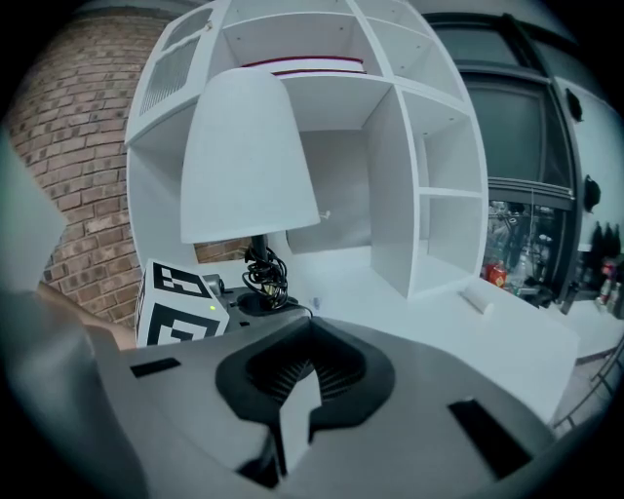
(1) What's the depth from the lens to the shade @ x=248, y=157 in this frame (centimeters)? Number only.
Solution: 9.7
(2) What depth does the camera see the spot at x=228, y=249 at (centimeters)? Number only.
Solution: 71.2
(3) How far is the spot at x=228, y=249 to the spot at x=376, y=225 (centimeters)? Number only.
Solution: 70.5
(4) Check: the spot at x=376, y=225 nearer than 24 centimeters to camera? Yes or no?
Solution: No.
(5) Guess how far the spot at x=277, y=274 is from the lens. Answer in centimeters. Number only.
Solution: 18.9
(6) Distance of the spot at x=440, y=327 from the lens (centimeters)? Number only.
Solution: 20.9
